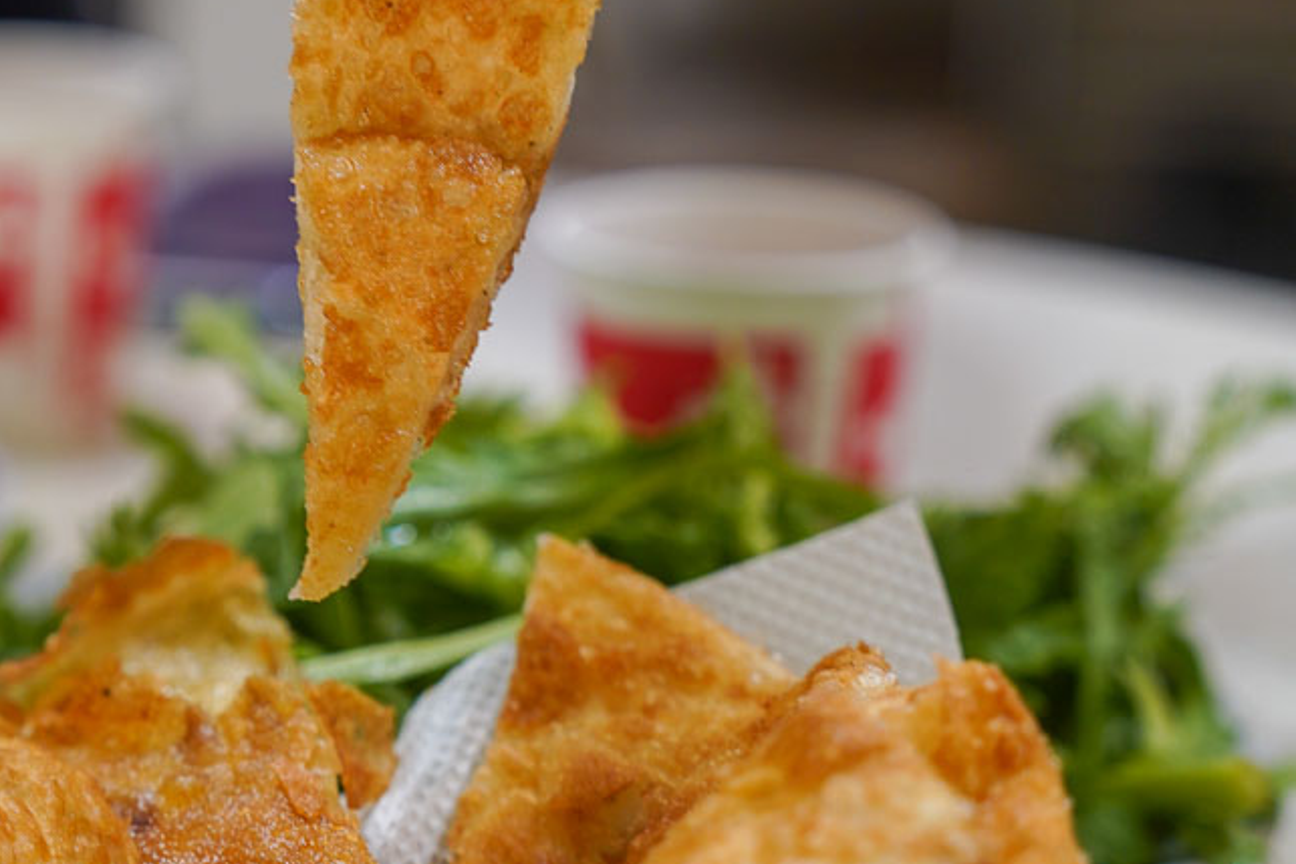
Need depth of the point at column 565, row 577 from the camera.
Somewhere near 46.4 centimetres.

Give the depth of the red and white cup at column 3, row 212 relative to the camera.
Around 72.2 centimetres.

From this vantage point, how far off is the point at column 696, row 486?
55.2 centimetres.

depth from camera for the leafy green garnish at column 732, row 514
I'd say 54.1 centimetres.

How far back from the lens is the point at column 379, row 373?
42.7 centimetres.

